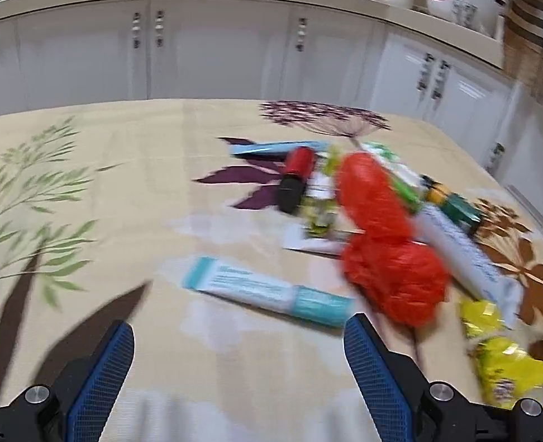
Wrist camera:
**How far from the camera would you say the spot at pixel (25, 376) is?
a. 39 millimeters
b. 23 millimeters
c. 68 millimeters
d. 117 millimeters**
d

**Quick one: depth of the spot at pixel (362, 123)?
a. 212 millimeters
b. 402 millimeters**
b

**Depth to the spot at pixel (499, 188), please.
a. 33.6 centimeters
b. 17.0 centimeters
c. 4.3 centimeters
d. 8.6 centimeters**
a

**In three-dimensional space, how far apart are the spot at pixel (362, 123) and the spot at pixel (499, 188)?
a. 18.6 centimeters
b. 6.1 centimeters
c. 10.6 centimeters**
a

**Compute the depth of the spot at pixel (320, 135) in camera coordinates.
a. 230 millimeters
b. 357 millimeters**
b

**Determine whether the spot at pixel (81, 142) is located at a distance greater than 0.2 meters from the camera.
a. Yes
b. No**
a

